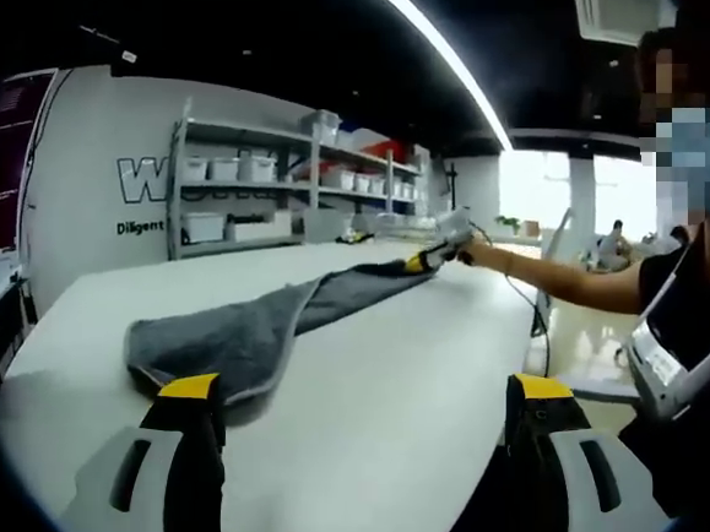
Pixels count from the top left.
### Which is farther away in this picture, the white table at (x=395, y=352) or the spot at pixel (x=553, y=201)?
The spot at pixel (x=553, y=201) is deeper.

### 2 ft: is the grey towel at (x=242, y=336) farther than that from the camera? Write 1 for yes and 0 for no.
0

### Tell me the distance between the camera and the spot at pixel (x=482, y=201). Give it in feet. Roughly is fine.
Somewhere near 18 ft.

### I'd like the distance from the camera to the spot at pixel (x=320, y=169). Give it in feet. Roughly is fine.
It's 12 ft away.

### Please give distance of the spot at pixel (x=320, y=169) from the grey towel at (x=242, y=336). Give it in feet. Roughly is fine.
Close to 12 ft.

### Let me know the depth of the spot at pixel (x=198, y=134). Give it in feet. Roughly is fine.
Its depth is about 7 ft.

### Now find how far the spot at pixel (x=435, y=79) is from the white table at (x=395, y=352). Give it in feet. Roughly is fine.
The distance is about 13 ft.

### Is the spot at pixel (x=201, y=342) out past 2 ft from the camera? Write 1 for yes and 0 for no.
0

